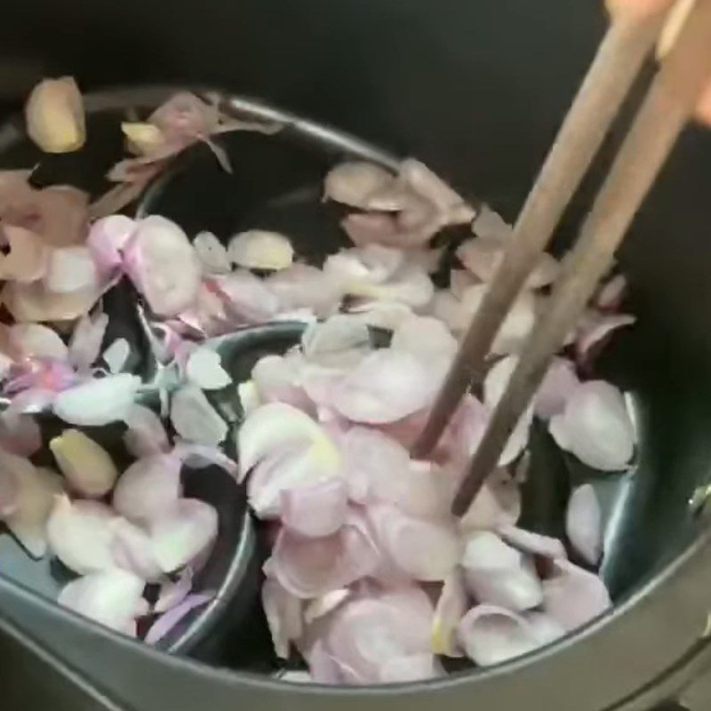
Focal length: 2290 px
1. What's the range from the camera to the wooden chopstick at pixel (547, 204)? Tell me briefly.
The wooden chopstick at pixel (547, 204) sits about 59.5 cm away.
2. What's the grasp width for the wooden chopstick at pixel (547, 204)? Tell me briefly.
About 0.9 cm, judging by the image.
